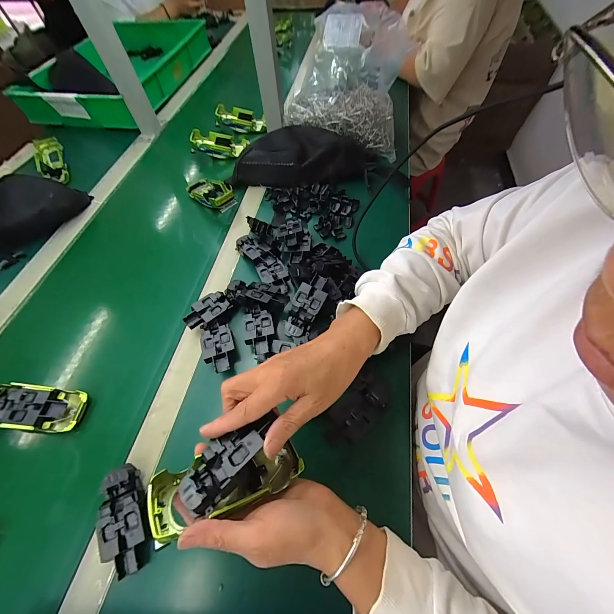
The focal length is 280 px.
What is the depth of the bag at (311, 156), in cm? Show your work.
Endpoints: (233, 169), (376, 157)
Physical size: about 30.7 cm
Apparent size = sqrt((376 - 233)^2 + (169 - 157)^2) = 144 px
Distance = focal length * physical size / apparent size = 280 * 30.7 / 144 = 59.7 cm
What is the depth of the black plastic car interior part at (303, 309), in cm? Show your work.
Endpoints: (320, 276), (292, 338)
Physical size: about 10.2 cm
Apparent size = sqrt((320 - 292)^2 + (338 - 276)^2) = 68 px
Distance = focal length * physical size / apparent size = 280 * 10.2 / 68 = 42.0 cm
